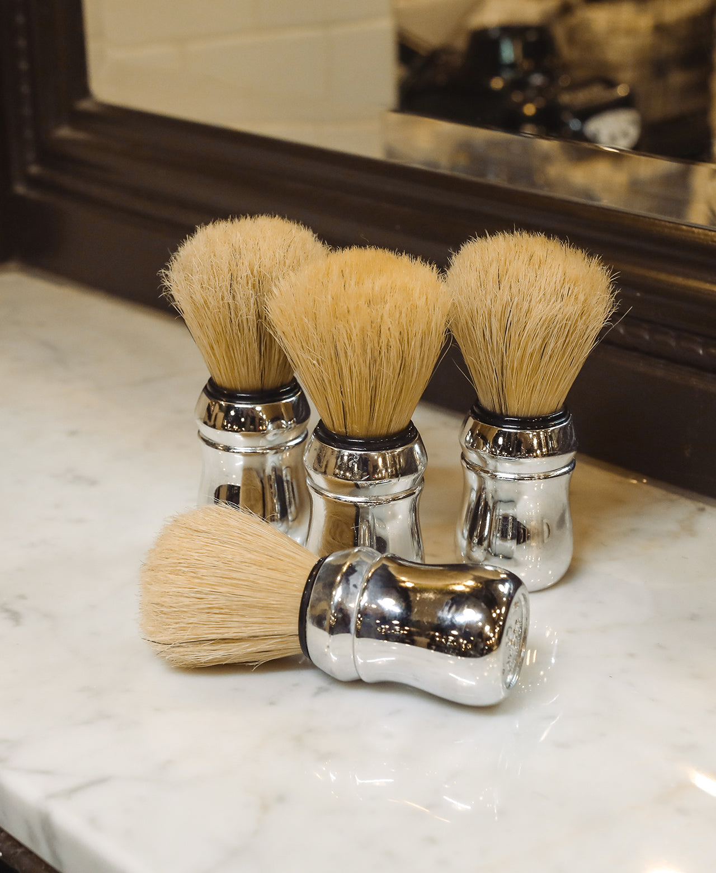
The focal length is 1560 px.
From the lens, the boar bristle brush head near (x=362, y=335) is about 0.454 metres away.
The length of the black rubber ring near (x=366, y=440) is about 0.029 metres.
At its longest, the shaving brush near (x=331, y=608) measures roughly 0.112 metres.
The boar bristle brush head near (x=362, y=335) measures 0.056 metres across.
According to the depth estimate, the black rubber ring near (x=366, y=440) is 0.471 metres from the camera.
